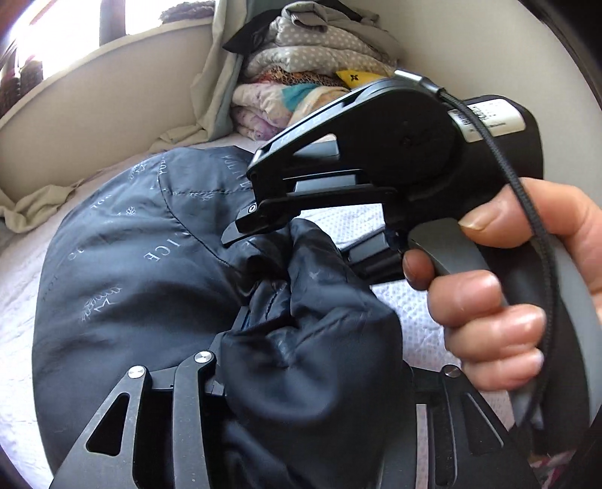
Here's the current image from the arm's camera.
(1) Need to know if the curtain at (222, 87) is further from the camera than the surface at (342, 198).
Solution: yes
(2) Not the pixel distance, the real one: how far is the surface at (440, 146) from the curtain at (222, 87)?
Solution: about 79.5 cm
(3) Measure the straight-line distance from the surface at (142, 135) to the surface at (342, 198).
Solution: about 96.2 cm
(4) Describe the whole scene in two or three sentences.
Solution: A dark, shiny fabric item with pale printed lettering is bunched up on a white bed-like surface, with gripper jaws in front of it. On the right, a hand holds another black and grey gripper that reaches toward the fabric. Behind them are a stack of folded fabrics, a pale curtain and a bright window.
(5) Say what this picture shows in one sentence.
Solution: The picture shows a hand-held black and grey gripper being used on a dark, shiny piece of fabric with printed lettering, in a room with folded fabrics stacked in the background.
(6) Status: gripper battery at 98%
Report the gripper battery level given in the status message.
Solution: The gripper battery is at 98%.
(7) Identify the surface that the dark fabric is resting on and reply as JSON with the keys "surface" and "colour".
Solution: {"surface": "bed-like surface covered with fabric", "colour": "white"}
